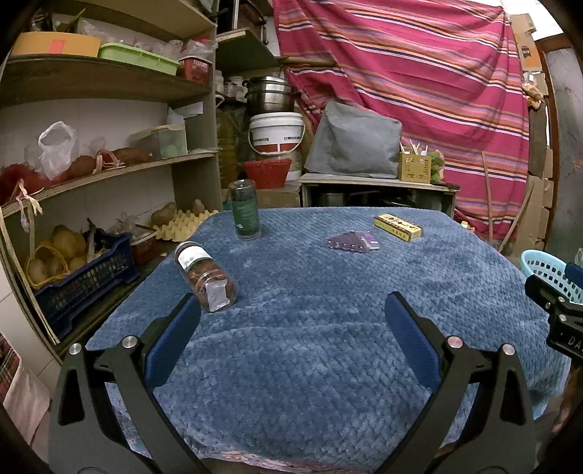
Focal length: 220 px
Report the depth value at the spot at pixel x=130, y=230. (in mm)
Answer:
554 mm.
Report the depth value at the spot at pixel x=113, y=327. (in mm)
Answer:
215 mm.
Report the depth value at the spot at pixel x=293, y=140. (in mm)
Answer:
1117 mm.
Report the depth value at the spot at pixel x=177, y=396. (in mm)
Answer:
149 mm.
